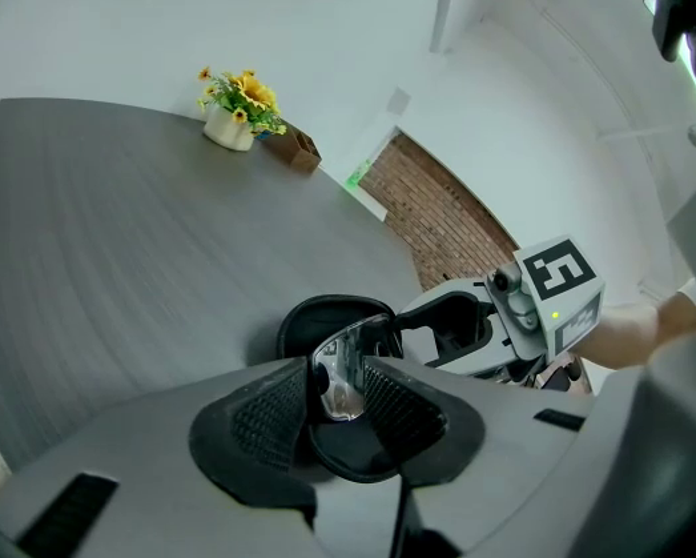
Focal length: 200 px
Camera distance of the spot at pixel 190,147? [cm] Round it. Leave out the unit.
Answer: 25
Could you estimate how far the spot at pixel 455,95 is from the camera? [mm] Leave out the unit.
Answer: 1193
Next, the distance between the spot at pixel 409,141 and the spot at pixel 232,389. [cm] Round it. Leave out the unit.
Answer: 209
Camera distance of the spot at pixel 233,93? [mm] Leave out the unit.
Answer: 278
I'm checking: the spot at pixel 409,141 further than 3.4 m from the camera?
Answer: No.
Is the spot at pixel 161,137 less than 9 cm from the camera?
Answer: No.
